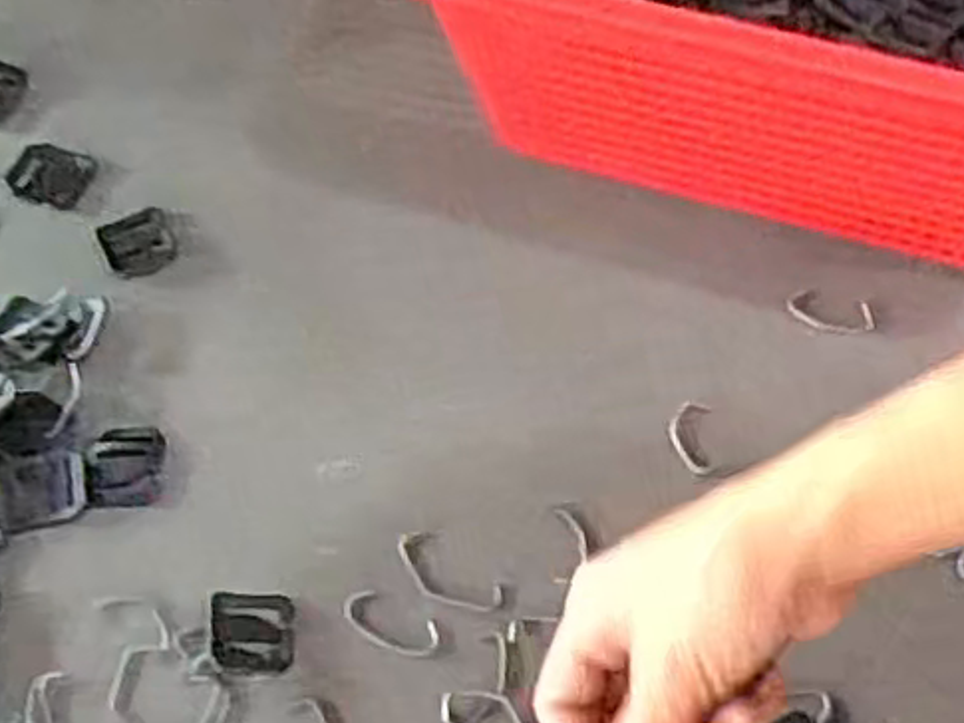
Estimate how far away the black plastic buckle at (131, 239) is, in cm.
56.6
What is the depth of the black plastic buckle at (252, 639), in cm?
48.2
